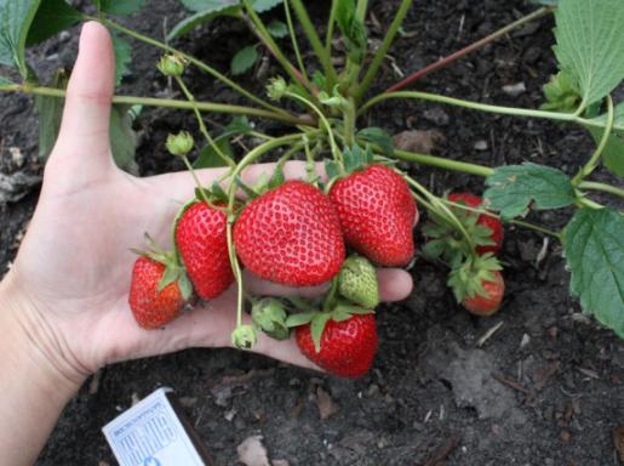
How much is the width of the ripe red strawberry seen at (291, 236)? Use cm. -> Roughly 4.5 centimeters
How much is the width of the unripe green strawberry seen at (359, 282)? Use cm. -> Roughly 1.7 centimeters
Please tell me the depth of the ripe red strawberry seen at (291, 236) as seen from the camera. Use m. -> Roughly 0.413 meters
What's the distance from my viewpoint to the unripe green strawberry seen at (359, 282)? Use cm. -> Roughly 43.0 centimeters
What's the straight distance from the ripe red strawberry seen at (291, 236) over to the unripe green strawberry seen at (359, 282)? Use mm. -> Roughly 38 millimeters
